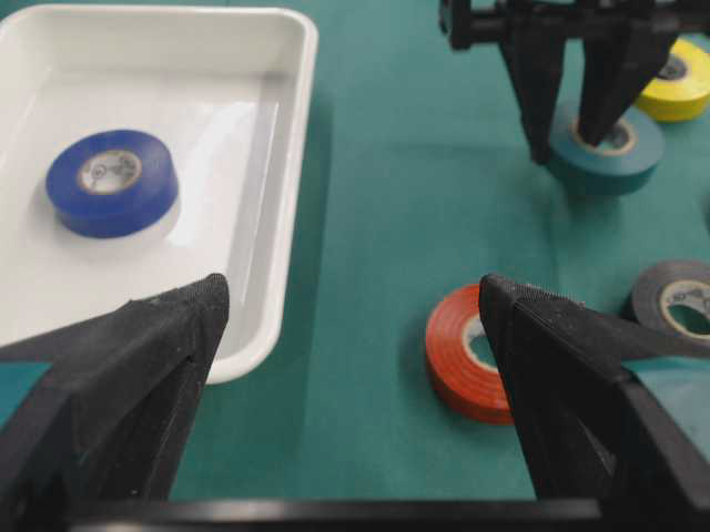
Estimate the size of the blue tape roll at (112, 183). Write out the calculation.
True size ≈ 7.2 cm
Opposite edges: (53, 203), (172, 164)
Size in pixels = √((172 − 53)² + (203 − 164)²) = 125 px
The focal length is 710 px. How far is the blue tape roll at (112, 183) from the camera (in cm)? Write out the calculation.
Depth = focal length × true size / size in pixels = 710 × 7.2 / 125 = 40.9 cm
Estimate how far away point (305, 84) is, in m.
0.446
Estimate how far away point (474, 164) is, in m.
0.458
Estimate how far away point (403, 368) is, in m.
0.366
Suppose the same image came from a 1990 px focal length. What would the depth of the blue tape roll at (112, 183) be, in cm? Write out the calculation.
Depth = focal length × true size / size in pixels = 1990 × 7.2 / 125 = 114.6 cm
